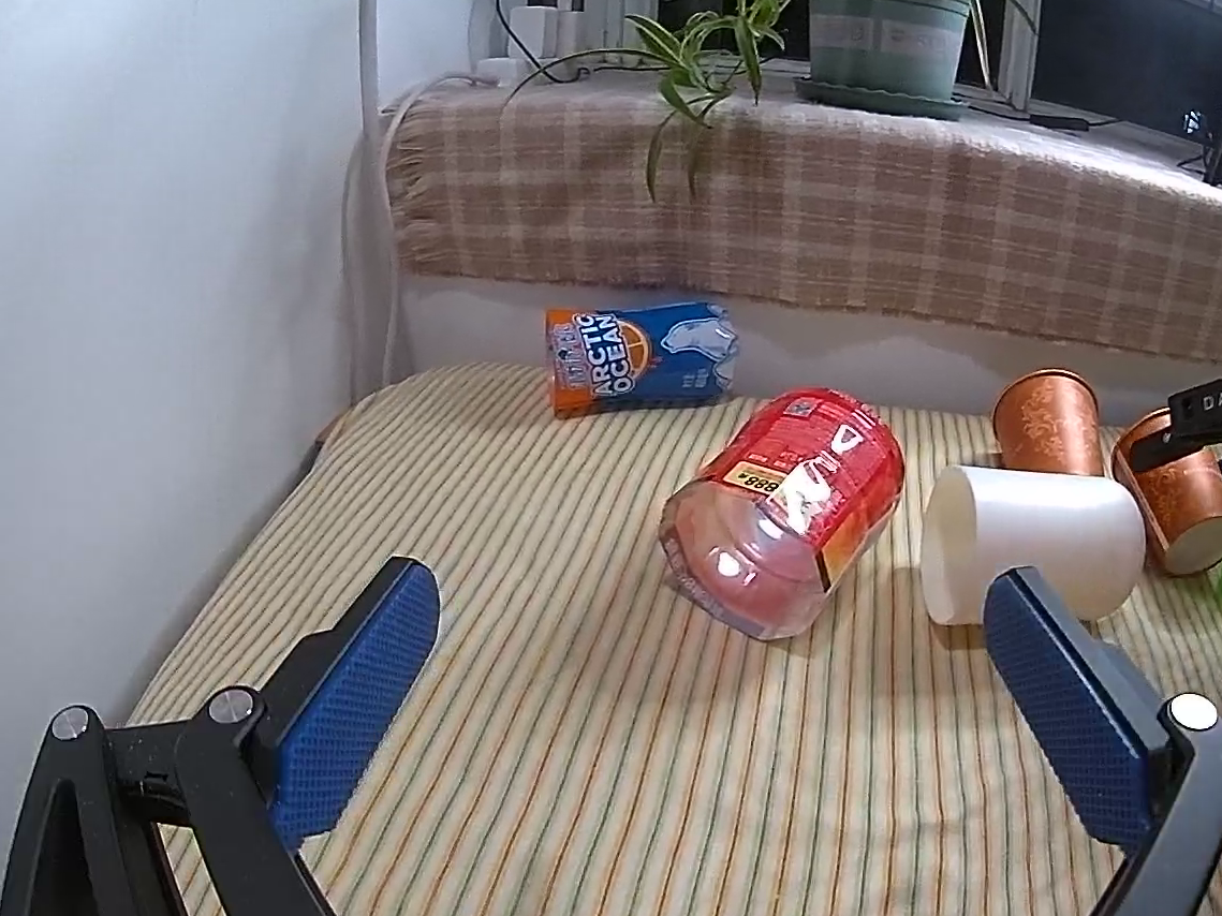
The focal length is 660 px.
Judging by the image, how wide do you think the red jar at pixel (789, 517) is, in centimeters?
About 7.2 cm.

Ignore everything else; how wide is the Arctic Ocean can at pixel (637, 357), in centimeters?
Looks like 6.3 cm.

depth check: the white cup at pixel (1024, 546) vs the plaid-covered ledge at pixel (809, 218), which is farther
Farther: the plaid-covered ledge

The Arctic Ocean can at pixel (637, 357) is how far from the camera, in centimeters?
It's about 41.2 cm away.

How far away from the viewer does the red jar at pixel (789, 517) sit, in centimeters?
It's 24.1 cm away.

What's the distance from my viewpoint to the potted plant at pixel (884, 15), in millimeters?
The camera is 433 mm from the potted plant at pixel (884, 15).

